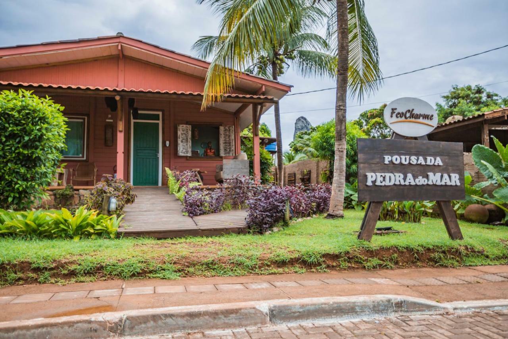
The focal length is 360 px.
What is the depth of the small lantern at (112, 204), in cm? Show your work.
Opposite edges: (113, 197), (111, 211)
True size ≈ 27.7 cm
Size in the image = √((113 − 111)² + (211 − 197)²) = 14 px
Distance = focal length × true size / size in the image = 360 × 27.7 / 14 = 712.3 cm
